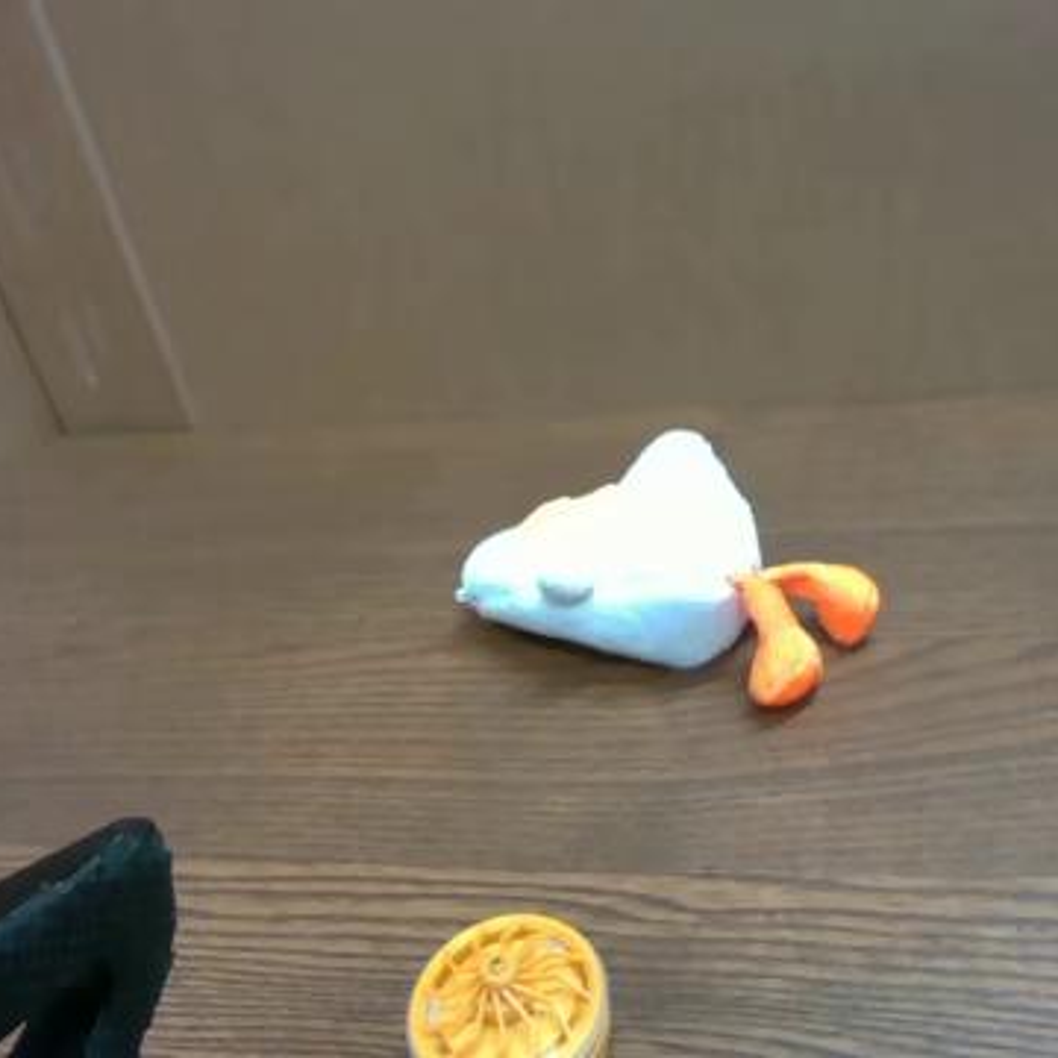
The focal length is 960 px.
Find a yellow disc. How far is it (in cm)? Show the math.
Location: (512, 983)
Endpoints: (418, 985), (606, 985)
Size in pixels = 606 - 418 = 188 px
Actual size ~ 4.9 cm
Distance from the camera = focal length * actual size / size in pixels = 960 * 4.9 / 188 = 25.0 cm
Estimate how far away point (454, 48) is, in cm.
52.7
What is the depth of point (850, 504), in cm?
49.1
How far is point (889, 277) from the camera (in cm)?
56.4
